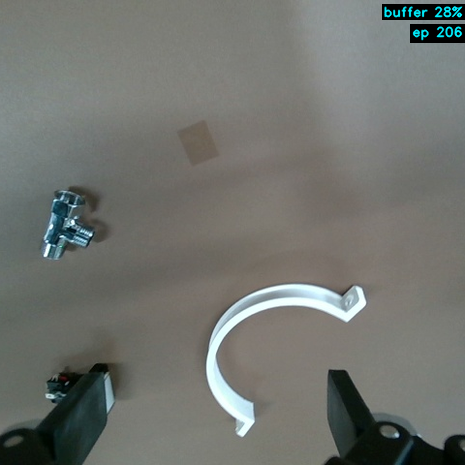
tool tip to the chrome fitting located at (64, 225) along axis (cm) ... 15.0
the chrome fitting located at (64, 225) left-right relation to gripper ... left
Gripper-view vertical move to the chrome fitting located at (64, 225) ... up
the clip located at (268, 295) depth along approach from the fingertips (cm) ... 17.6
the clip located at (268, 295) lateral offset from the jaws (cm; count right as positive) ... 3.4
